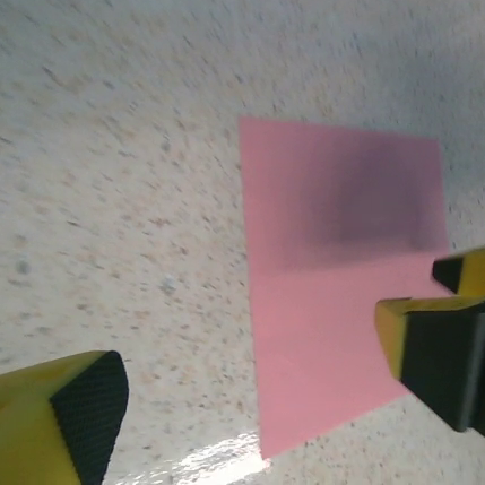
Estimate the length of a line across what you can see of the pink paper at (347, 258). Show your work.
Physical span: about 19.7 cm
Edge pixels: (339, 128), (357, 415)
Span in the image = sqrt((357 - 339)^2 + (415 - 128)^2) = 288 px
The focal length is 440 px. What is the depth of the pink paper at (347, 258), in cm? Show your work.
Distance = focal length * physical span / span in the image = 440 * 19.7 / 288 = 30.1 cm
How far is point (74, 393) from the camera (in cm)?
7.4
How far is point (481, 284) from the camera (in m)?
0.288
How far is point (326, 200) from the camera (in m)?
0.293
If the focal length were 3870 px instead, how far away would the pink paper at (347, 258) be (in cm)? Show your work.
Distance = focal length * physical span / span in the image = 3870 * 19.7 / 288 = 264.7 cm
